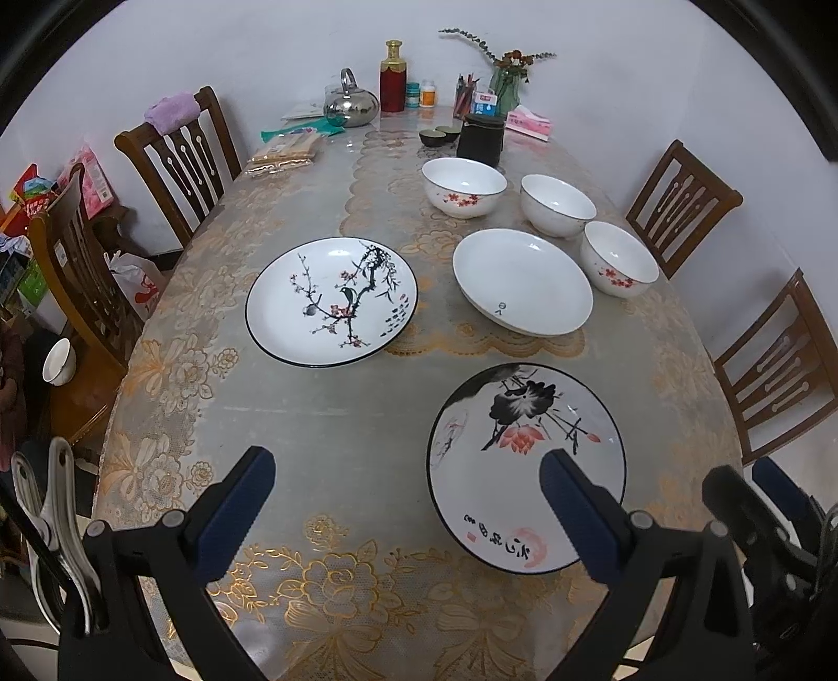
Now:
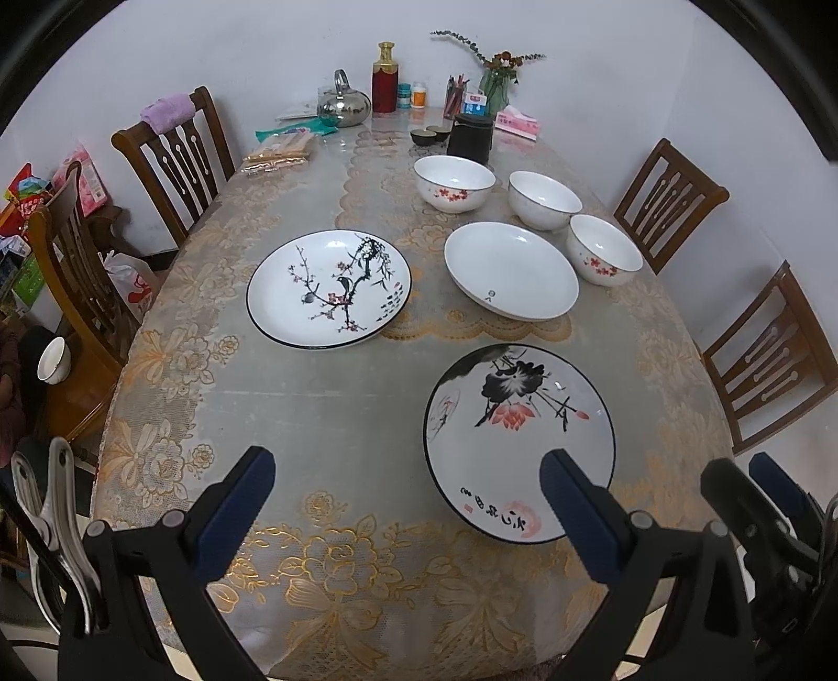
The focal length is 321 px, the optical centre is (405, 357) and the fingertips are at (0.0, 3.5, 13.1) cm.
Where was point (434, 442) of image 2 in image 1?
[438, 468]
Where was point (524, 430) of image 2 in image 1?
[532, 453]
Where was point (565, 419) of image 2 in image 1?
[576, 442]
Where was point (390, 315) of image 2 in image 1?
[396, 330]
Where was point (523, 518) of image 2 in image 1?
[527, 546]
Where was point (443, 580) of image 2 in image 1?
[444, 606]
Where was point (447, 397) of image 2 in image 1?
[453, 420]
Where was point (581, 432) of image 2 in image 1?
[591, 455]
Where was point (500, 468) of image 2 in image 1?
[506, 494]
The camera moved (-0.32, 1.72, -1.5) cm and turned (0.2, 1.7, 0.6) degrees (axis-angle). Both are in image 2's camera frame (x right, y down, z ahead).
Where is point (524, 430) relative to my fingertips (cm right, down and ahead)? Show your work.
Match in image 1: (532, 453)
Lens distortion: too large to triangulate
Depth by eye ≈ 27.1 cm
Right of the camera ≈ 10.7 cm
Down from the camera ≈ 6.5 cm
From the fingertips = (right, down, depth) − fingertips = (10.7, 6.5, 27.1) − (0.0, 3.5, 13.1) = (10.7, 3.0, 14.0) cm
If I closed now, would that point be between the fingertips? no
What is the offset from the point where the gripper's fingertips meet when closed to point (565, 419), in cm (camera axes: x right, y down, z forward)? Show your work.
Match in image 1: (576, 442)
Lens distortion: too large to triangulate
Depth by eye ≈ 27.8 cm
Right of the camera ≈ 15.4 cm
Down from the camera ≈ 6.0 cm
From the fingertips = (right, down, depth) − fingertips = (15.4, 6.0, 27.8) − (0.0, 3.5, 13.1) = (15.4, 2.5, 14.7) cm
If I closed now, would that point be between the fingertips? no
